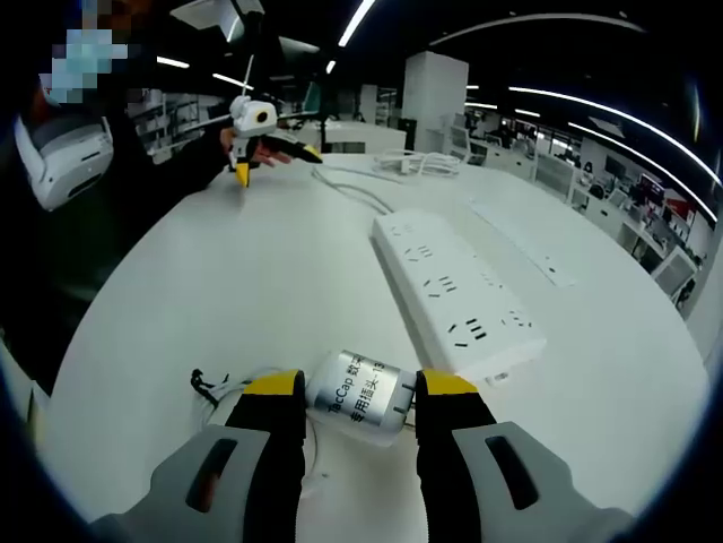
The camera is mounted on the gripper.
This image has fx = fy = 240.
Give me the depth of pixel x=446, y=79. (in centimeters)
336.3 cm

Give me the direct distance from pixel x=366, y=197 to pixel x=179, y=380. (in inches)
15.3 in

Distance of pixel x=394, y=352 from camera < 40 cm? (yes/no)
yes

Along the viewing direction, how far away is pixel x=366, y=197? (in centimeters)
41.5 cm

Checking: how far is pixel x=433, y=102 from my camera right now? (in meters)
3.642 m

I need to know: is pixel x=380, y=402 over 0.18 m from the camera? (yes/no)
no

